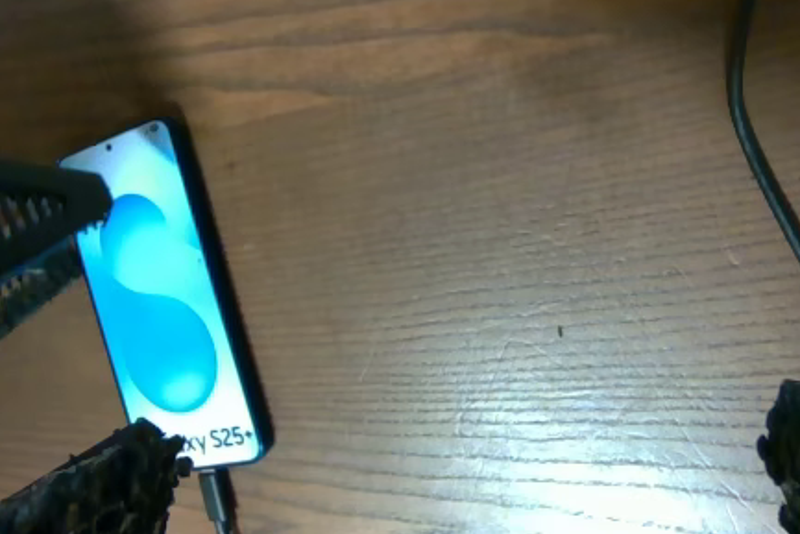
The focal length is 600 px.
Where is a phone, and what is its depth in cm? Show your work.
Pixel: (152, 259)
Edges: (119, 136), (211, 467)
Span in pixels = √((211 - 119)² + (467 - 136)²) = 344 px
True span ≈ 15.4 cm
Distance = focal length · true span / span in pixels = 600 · 15.4 / 344 = 26.9 cm
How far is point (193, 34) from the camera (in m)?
0.257
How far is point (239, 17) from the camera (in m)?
0.249
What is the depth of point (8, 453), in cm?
32.5
